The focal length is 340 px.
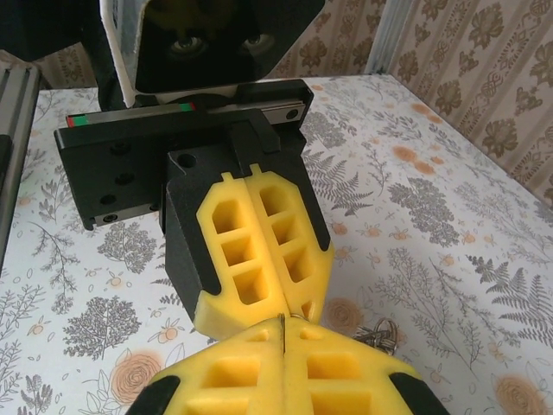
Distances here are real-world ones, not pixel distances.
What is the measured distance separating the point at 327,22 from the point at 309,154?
0.386m

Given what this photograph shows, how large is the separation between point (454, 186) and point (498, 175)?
10.2 centimetres

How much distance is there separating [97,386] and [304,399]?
0.929ft

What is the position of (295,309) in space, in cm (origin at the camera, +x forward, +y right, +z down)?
(11.1, 0.6, 3.3)

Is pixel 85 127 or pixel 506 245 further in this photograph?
pixel 506 245

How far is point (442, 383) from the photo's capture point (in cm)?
30.6

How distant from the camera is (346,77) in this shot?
740mm

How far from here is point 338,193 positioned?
46.8 centimetres

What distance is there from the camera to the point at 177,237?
0.358ft

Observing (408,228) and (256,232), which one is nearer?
(256,232)

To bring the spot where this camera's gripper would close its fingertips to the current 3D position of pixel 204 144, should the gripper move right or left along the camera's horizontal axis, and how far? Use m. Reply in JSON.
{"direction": "left", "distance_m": 0.029}

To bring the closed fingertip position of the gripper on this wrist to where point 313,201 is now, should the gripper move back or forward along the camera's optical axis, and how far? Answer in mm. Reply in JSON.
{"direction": "forward", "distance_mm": 31}

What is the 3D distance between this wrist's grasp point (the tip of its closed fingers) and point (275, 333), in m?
0.014

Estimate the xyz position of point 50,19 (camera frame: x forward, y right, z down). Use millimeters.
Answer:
(164, -112, -92)

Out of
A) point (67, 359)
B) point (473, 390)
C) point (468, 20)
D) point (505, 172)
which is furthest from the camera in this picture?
point (468, 20)

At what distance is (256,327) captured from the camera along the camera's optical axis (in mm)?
83

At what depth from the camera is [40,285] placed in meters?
0.320

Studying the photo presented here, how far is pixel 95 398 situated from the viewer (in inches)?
10.34

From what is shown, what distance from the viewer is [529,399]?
306mm

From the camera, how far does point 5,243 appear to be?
1.141 ft

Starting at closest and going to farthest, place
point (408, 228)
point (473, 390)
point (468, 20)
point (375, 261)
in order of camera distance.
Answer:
point (473, 390) < point (375, 261) < point (408, 228) < point (468, 20)

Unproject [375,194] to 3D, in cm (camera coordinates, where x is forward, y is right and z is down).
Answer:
(47.8, 13.7, -1.9)

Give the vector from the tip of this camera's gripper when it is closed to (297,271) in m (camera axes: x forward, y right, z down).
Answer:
(0.029, 0.006, -0.012)

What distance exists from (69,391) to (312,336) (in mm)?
278

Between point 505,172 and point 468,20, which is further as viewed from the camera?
point 468,20

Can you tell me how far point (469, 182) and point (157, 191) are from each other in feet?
1.720

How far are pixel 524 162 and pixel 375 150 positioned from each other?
10.23 inches
